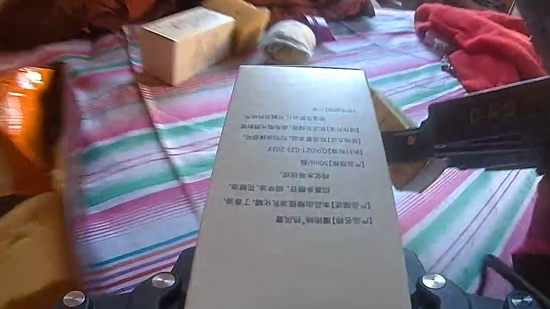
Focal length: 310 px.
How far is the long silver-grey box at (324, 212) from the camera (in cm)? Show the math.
Physical span: about 5.4 cm
Edges: (204, 208), (397, 215)
Span in pixels = sqrt((397 - 204)^2 + (215 - 208)^2) = 193 px
Distance = focal length * physical span / span in pixels = 310 * 5.4 / 193 = 8.7 cm
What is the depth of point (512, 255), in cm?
20.2
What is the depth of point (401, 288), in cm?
6.8
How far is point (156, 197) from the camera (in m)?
0.19
